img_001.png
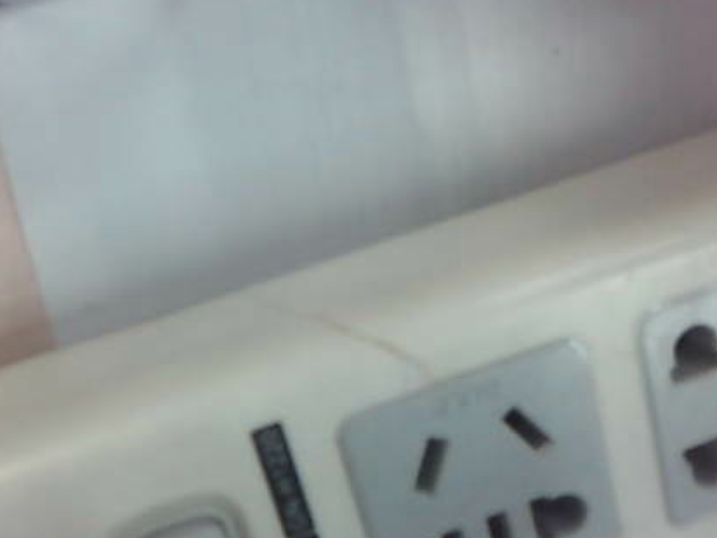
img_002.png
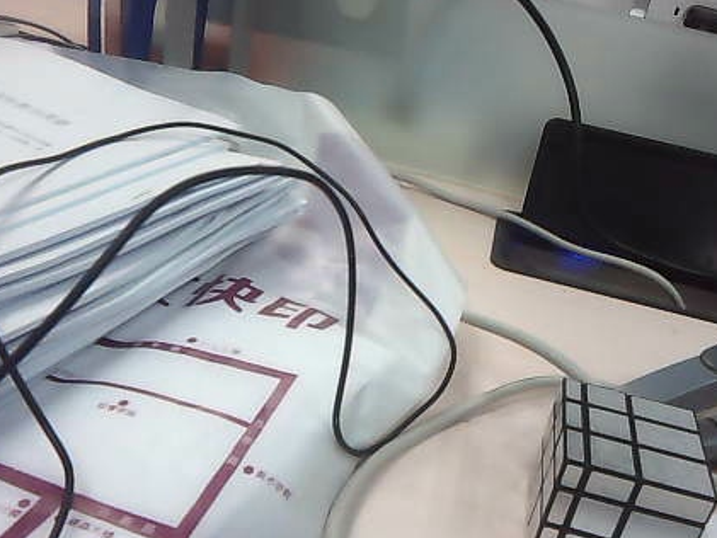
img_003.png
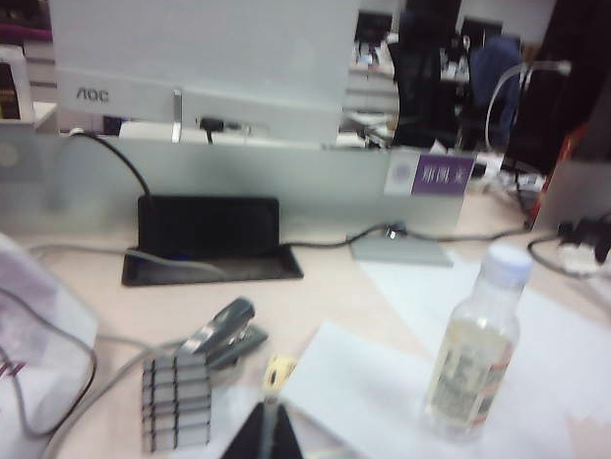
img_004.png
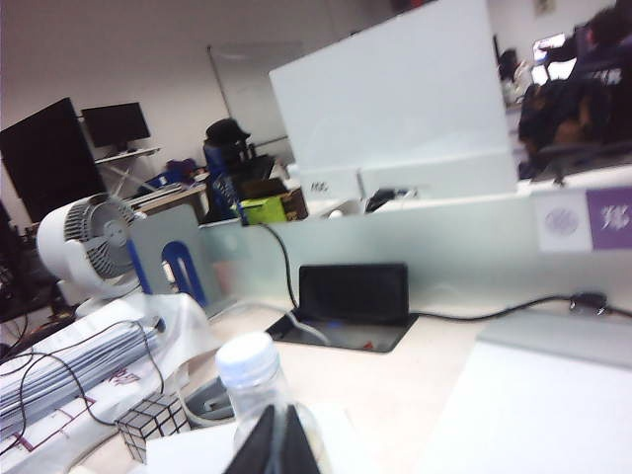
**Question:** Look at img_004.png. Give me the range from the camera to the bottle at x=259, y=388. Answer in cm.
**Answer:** 30

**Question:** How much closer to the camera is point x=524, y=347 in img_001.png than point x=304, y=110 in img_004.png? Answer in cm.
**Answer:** 88

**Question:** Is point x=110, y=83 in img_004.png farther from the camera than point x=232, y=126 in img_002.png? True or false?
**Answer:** True

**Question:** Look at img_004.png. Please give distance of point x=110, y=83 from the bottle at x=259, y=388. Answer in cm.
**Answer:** 403

